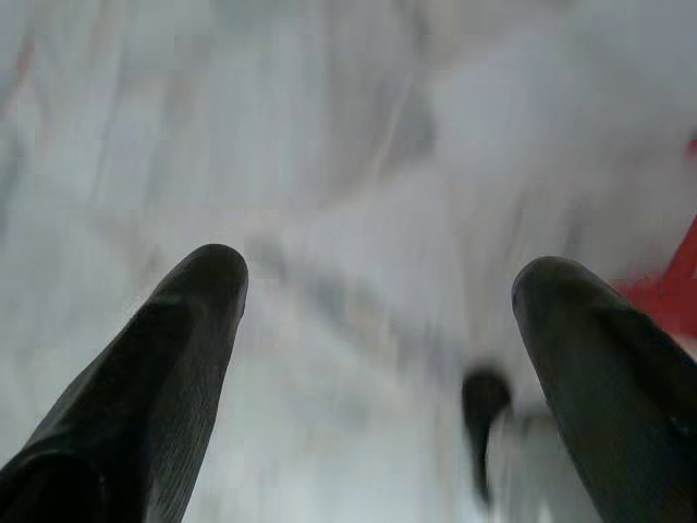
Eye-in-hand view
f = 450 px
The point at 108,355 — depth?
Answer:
Around 6.2 cm
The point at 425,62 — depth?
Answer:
Around 74.8 cm
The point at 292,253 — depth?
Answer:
Around 68.0 cm
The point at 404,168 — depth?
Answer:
Around 68.2 cm
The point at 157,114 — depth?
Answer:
Around 80.6 cm
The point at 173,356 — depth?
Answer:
Around 6.3 cm
